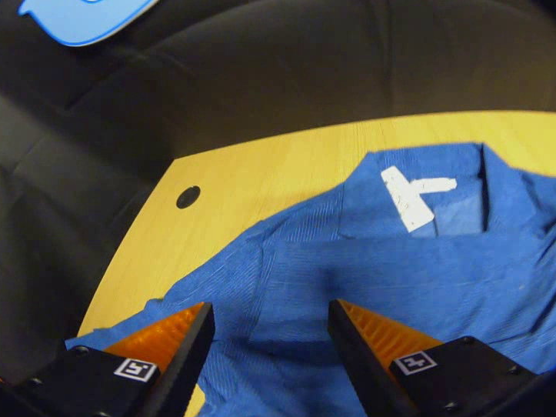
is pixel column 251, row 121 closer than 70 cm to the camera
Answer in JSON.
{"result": true}
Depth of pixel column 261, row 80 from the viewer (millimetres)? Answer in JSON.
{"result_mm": 315}
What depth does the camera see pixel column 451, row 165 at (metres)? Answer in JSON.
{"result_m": 0.233}
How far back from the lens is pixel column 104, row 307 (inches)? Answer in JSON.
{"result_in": 13.1}
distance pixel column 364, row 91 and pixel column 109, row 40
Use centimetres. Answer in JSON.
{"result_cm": 39.9}
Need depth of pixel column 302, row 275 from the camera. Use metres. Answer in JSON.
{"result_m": 0.242}
